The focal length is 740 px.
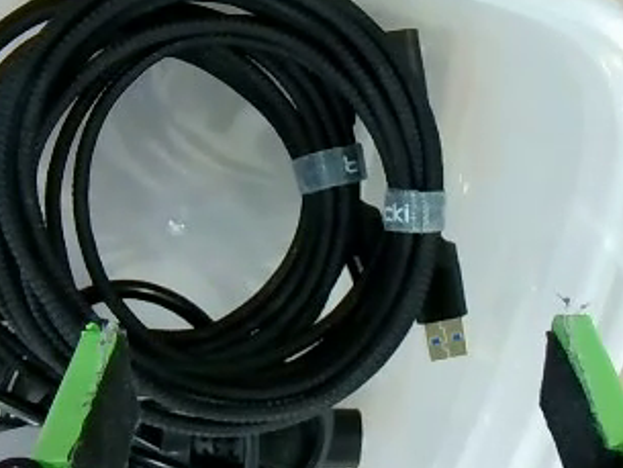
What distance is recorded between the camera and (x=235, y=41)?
19.1 centimetres

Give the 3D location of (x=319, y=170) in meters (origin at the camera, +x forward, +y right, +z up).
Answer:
(0.202, 0.002, 0.017)

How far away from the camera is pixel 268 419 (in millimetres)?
204

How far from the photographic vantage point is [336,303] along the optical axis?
0.23 m

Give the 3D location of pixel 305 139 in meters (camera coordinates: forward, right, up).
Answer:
(0.204, -0.002, 0.026)

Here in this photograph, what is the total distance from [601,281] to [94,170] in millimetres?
172

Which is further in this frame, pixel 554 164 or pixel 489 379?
pixel 489 379

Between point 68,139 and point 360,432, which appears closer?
point 68,139

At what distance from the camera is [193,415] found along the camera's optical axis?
20.3 cm

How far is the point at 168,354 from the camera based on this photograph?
205mm

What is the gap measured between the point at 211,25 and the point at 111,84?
32mm

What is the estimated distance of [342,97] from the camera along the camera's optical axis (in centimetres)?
19.8

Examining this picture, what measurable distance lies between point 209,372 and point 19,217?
0.221 ft

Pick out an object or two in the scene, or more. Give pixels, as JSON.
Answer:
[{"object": "cables", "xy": [201, 174]}]

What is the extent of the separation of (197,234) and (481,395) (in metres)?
0.14

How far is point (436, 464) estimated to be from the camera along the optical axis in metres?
0.32

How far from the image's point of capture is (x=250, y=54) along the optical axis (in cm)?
19.8

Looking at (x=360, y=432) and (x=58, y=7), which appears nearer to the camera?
(x=58, y=7)
